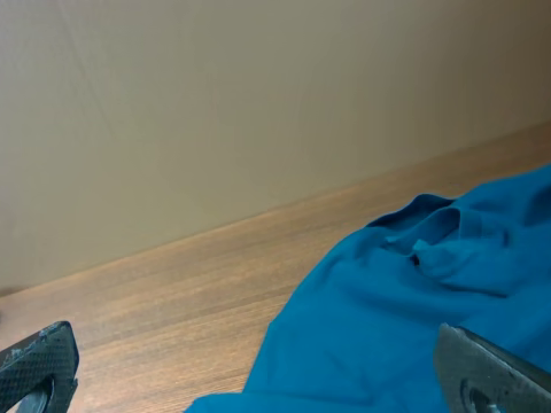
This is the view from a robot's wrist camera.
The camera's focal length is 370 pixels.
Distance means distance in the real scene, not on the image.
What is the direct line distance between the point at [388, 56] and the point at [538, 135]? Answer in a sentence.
The segment joining the point at [388, 56] and the point at [538, 135] has a length of 260 mm.
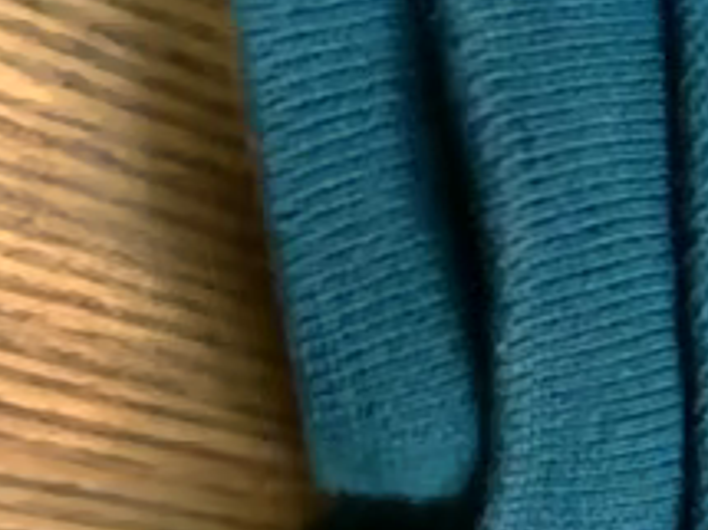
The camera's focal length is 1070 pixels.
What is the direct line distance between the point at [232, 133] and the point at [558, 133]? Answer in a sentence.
The segment joining the point at [232, 133] and the point at [558, 133] has a length of 26 mm.
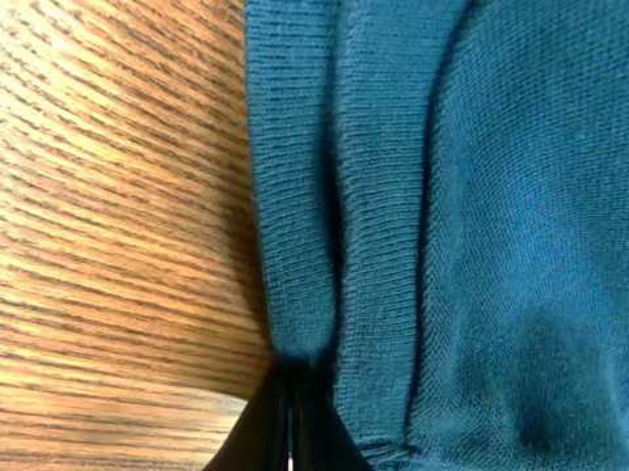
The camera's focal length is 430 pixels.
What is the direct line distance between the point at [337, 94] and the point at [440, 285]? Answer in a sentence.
The segment joining the point at [337, 94] and the point at [440, 285] has a length of 49 mm.
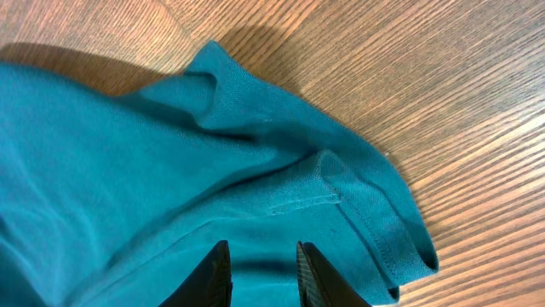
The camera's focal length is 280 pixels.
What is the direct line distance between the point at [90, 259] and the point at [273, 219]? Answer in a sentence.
The segment joining the point at [90, 259] and the point at [273, 219] has a length of 205 mm.
